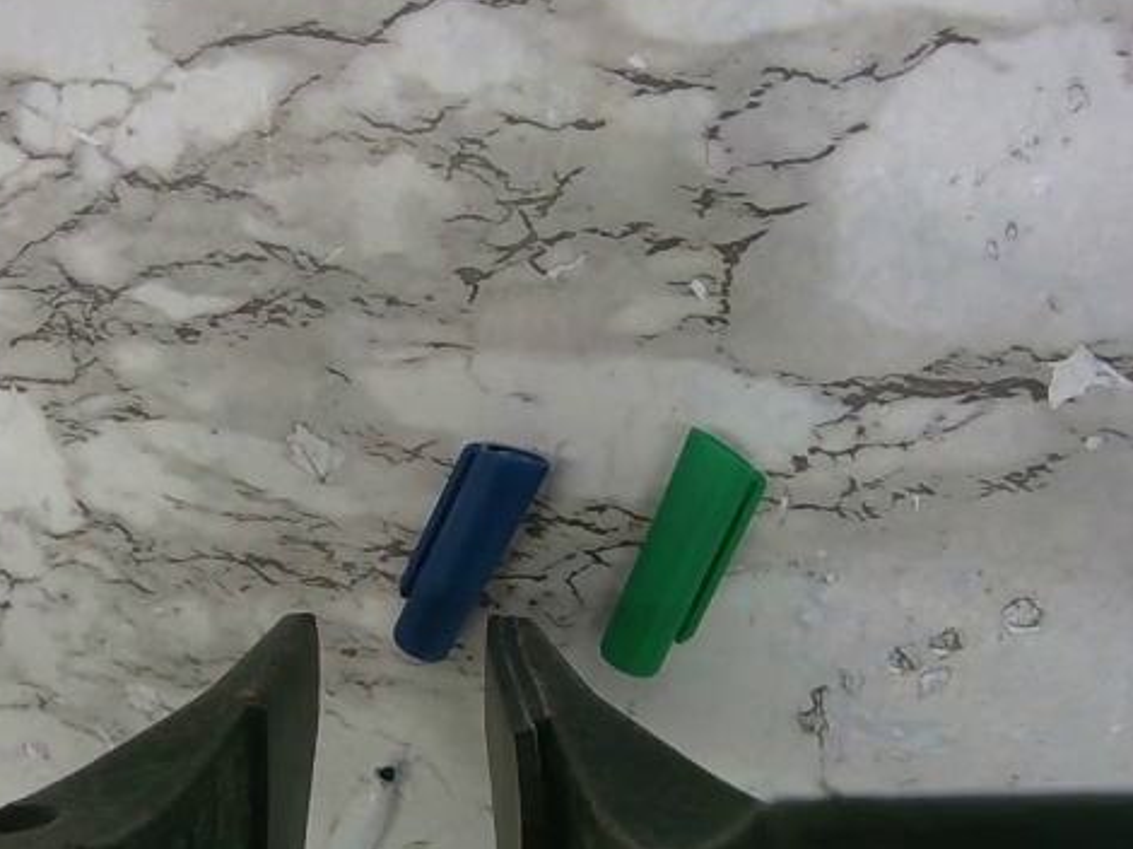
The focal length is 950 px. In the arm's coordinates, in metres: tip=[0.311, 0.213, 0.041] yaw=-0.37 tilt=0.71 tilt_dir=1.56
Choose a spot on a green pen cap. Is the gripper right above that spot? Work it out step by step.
Green pen cap: at (712, 498)
Going straight down, the gripper lands at: (431, 601)
Error right in the picture ≈ 0.046 m
Error up in the picture ≈ 0.021 m
Picture right, in the arm's axes = (cos(yaw), sin(yaw)) = (cos(-0.37), sin(-0.37)) = (0.932, -0.362)
Picture up, in the arm's axes = (-sin(yaw), cos(yaw)) = (0.362, 0.932)
Move = error right * picture right + error up * picture up = 0.046 * (0.932, -0.362) + 0.021 * (0.362, 0.932) = (0.050, 0.003) m
Target = tip + move = (0.311, 0.213) + (0.050, 0.003) = (0.361, 0.216) m
Distance to move = sqrt(0.050^2 + 0.003^2) = 0.050 m
Lined up (within 0.02 m)? 0.050 >= 0.02, so no
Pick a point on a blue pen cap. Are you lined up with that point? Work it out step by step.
Blue pen cap: at (492, 488)
Going straight down, the gripper lands at: (431, 601)
Error right in the picture ≈ 0.011 m
Error up in the picture ≈ 0.020 m
Picture right, in the arm's axes = (cos(yaw), sin(yaw)) = (cos(-0.37), sin(-0.37)) = (0.932, -0.362)
Picture up, in the arm's axes = (-sin(yaw), cos(yaw)) = (0.362, 0.932)
Move = error right * picture right + error up * picture up = 0.011 * (0.932, -0.362) + 0.020 * (0.362, 0.932) = (0.017, 0.015) m
Target = tip + move = (0.311, 0.213) + (0.017, 0.015) = (0.328, 0.228) m
Distance to move = sqrt(0.017^2 + 0.015^2) = 0.023 m
Lined up (within 0.02 m)? 0.023 >= 0.02, so no
